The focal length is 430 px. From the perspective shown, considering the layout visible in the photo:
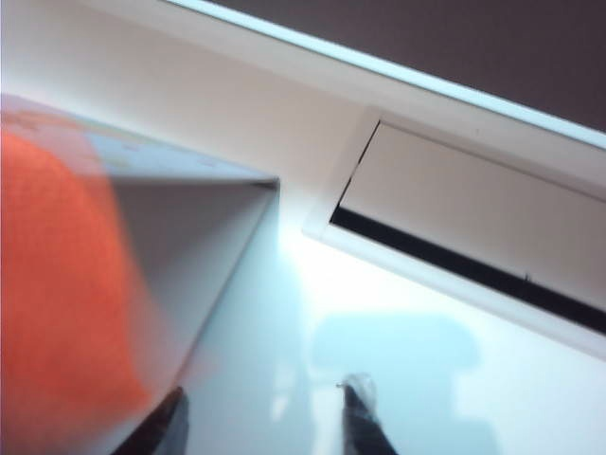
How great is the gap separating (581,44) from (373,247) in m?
0.164

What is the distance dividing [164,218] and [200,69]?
5.27 inches

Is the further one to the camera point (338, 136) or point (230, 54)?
point (230, 54)

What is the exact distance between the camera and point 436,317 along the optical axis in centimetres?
24.3

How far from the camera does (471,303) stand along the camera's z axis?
0.811 feet

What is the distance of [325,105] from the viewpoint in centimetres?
31.4

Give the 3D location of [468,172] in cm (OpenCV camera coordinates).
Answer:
(10.7, -3.6, 29.0)

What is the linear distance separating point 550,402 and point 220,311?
0.595ft

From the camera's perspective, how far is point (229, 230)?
256 millimetres

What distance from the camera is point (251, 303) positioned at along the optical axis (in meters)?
0.244

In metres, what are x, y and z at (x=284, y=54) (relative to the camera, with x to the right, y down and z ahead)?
(-0.019, -0.134, 0.338)

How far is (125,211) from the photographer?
0.255m

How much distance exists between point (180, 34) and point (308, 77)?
0.111 metres

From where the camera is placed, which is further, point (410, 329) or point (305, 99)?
point (305, 99)

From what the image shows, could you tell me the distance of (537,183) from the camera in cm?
28.7

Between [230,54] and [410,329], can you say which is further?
[230,54]

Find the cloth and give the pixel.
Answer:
(57, 285)

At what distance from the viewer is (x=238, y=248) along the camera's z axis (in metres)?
0.252
